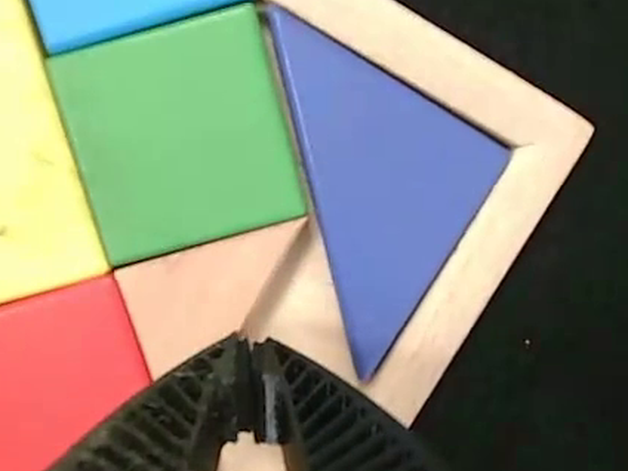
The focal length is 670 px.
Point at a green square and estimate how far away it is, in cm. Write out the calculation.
Location: (174, 117)
Edge pixels: (149, 31), (207, 240)
Size in the image = √((207 - 149)² + (240 - 31)²) = 217 px
Real size ≈ 3.6 cm
Distance = focal length × real size / size in the image = 670 × 3.6 / 217 = 11.1 cm
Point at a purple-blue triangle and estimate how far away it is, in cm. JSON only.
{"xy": [400, 172], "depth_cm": 11.8}
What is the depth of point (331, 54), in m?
0.11
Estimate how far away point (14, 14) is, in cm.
11.0
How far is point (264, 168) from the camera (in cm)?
11.7
